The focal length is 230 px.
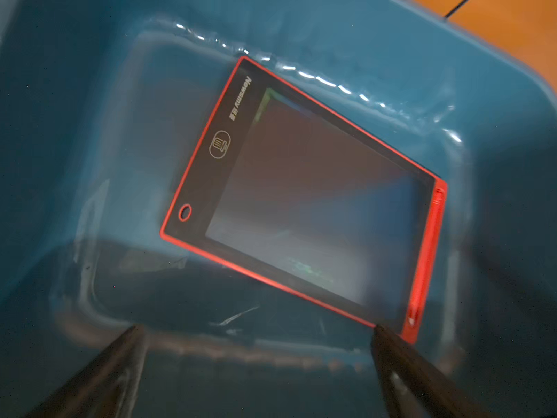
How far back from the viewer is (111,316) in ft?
0.446

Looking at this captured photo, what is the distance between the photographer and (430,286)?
0.225 metres

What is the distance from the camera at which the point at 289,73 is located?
0.186m

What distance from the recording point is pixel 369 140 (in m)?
0.210

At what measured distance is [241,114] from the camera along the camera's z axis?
0.171m

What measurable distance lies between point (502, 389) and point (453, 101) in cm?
20.6

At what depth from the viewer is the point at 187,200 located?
15.3 cm

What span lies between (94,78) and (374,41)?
0.591ft

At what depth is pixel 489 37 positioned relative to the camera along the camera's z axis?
0.621 ft

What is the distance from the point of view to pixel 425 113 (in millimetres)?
215

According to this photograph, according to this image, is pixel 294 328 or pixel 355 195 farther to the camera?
pixel 355 195

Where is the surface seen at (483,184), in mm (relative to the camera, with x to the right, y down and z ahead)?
(187, -21, 232)

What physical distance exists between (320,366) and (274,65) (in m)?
0.217

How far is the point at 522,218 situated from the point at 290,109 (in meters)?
0.205

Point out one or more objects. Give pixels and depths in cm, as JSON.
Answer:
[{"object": "writing tablet", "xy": [311, 196], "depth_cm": 19.2}]

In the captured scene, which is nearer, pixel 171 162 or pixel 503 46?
pixel 171 162

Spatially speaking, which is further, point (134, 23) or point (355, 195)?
point (355, 195)

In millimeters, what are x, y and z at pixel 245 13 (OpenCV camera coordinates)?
(-22, -120, 150)
